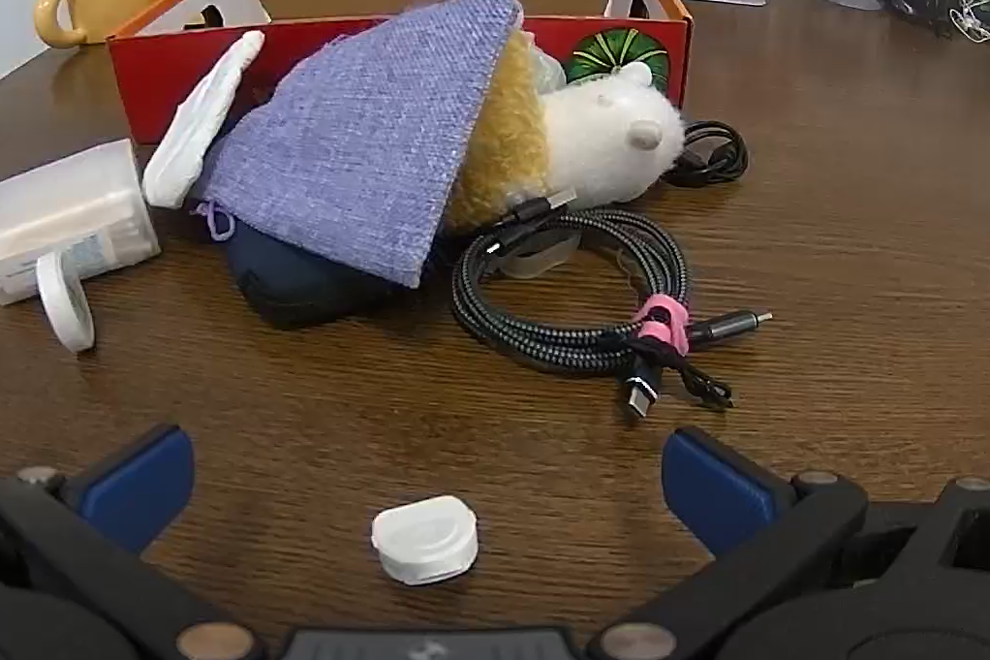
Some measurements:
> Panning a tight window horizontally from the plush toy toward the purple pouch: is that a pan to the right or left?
Left
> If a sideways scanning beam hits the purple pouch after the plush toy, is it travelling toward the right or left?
Left
